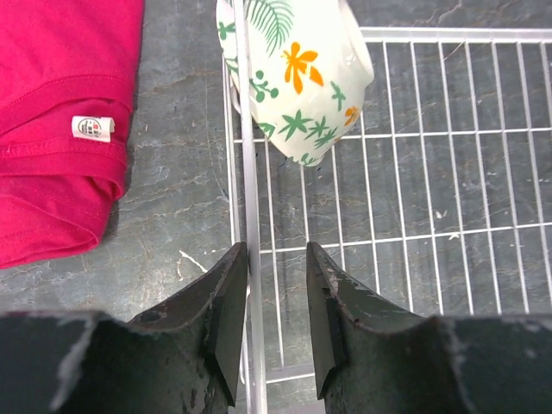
If I wanted my jaws lined up with the dish rack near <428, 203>, how far would I slide sideways?
A. left by 14.4 centimeters
B. right by 14.4 centimeters
B
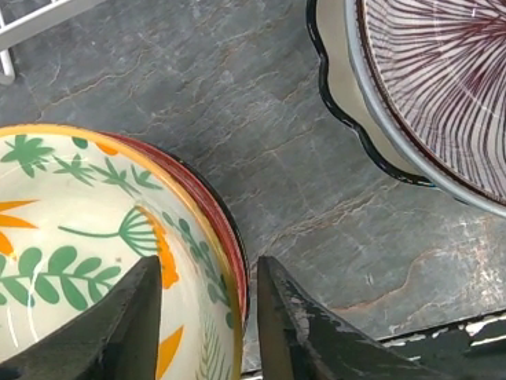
If I wanted my jaws lined up with the floral bowl near <21, 225>, how far would I slide sideways?
A. left by 6.3 centimeters
B. right by 6.3 centimeters
A
